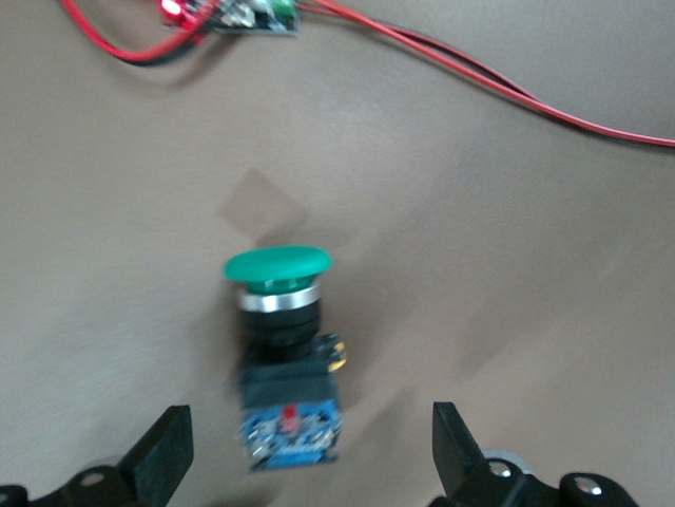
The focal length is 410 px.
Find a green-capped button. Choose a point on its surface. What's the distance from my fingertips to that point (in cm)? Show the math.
Where the fingertips would meet: at (315, 412), depth ≈ 16.4 cm
Green-capped button: at (275, 269), depth ≈ 13.8 cm
Ahead = object depth - fingertip depth = 13.8 - 16.4 = -2.6 cm
Right of the fingertips ≈ -1.2 cm
Down from the fingertips ≈ -5.8 cm
Distance = √(ahead² + right² + down²) = √((-2.6)² + (-1.2)² + (-5.8)²) = 6.5 cm
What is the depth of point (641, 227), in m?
0.18
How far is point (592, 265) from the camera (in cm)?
17.8
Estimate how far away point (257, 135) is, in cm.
16.0
